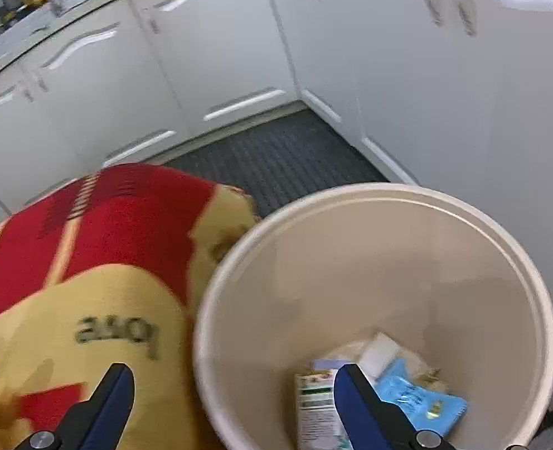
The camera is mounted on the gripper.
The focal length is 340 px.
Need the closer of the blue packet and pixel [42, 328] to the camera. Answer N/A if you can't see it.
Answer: pixel [42, 328]
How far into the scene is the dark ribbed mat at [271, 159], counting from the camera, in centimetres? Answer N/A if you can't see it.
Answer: about 120.1 cm
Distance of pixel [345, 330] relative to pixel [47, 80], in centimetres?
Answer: about 127.1 cm
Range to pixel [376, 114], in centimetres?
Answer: about 82.5 cm
